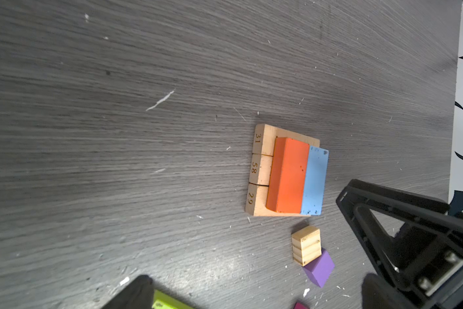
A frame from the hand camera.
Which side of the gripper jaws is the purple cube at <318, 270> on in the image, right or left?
right
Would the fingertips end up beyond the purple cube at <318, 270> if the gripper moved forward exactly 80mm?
no
